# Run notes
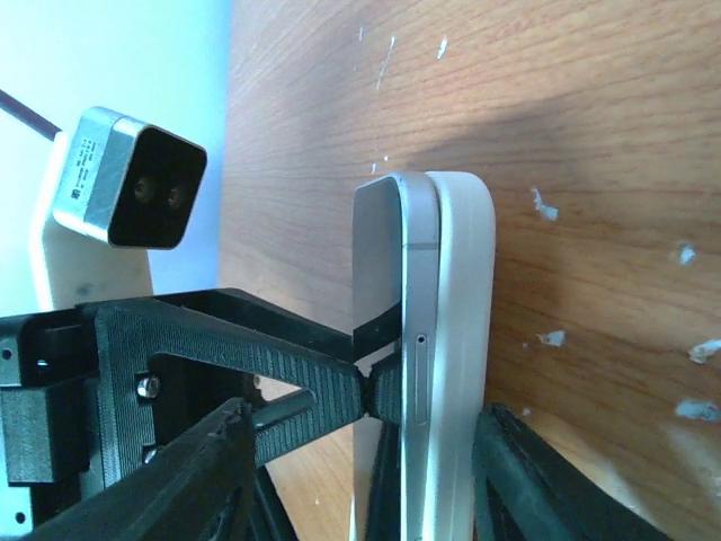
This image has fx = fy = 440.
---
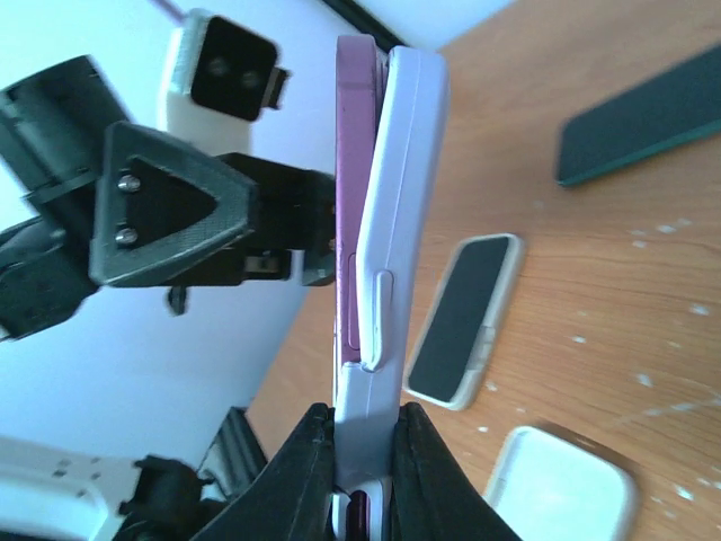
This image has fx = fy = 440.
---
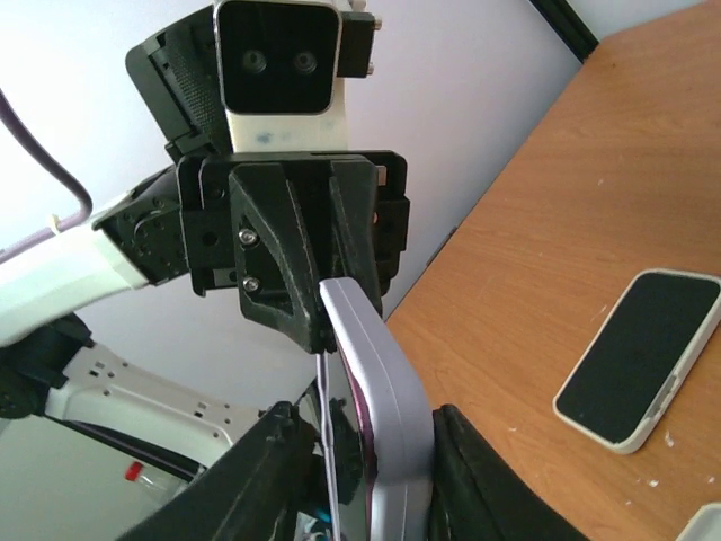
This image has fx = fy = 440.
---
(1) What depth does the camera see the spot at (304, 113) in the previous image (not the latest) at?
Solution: About 79.7 cm
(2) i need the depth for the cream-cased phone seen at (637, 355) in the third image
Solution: About 33.9 cm
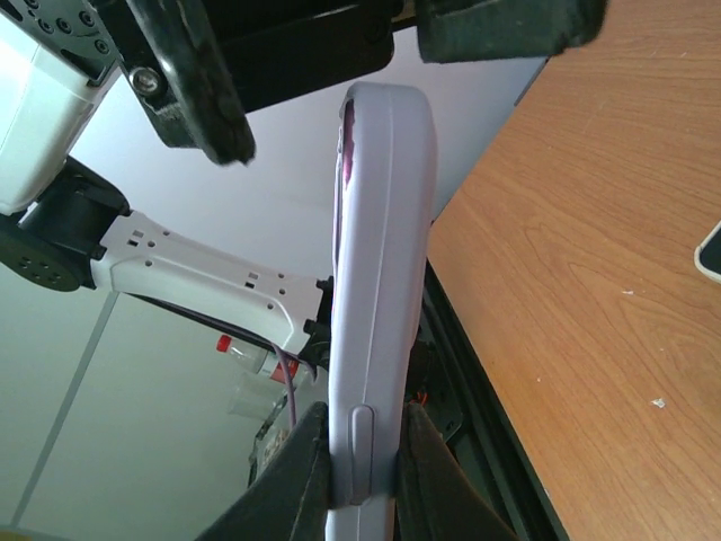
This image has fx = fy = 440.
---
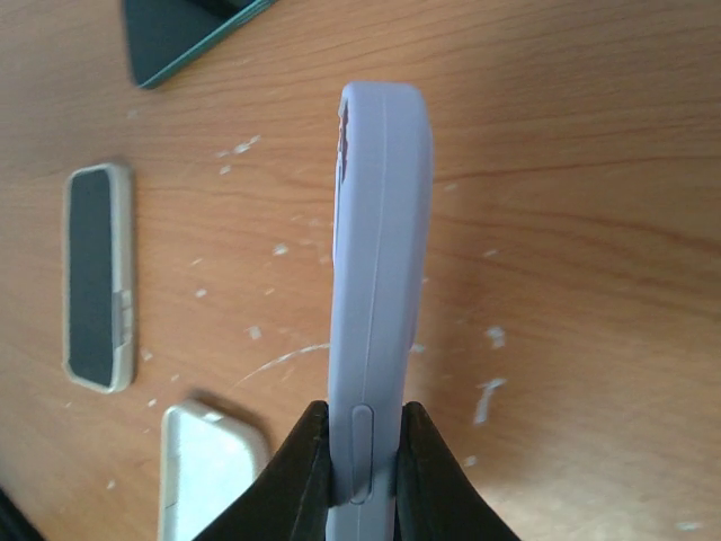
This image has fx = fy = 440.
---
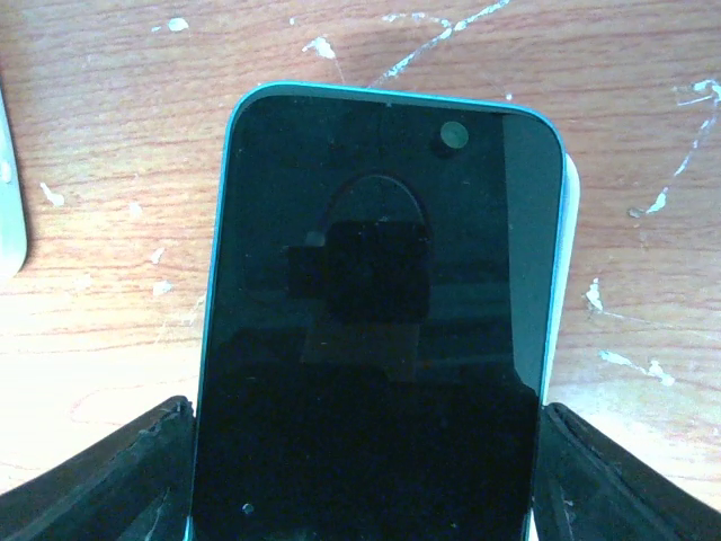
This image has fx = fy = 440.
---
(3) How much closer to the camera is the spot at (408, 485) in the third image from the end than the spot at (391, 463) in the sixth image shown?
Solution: 2.5 cm
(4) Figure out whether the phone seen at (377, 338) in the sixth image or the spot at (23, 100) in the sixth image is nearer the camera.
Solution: The phone seen at (377, 338) in the sixth image
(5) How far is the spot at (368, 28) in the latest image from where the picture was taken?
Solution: About 12.5 cm
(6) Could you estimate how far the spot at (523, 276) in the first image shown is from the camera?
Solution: About 11.1 cm
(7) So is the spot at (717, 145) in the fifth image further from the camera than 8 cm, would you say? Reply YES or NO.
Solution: YES
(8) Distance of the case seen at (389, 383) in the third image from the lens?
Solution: About 8.2 cm
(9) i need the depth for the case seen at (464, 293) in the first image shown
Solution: About 9.2 cm
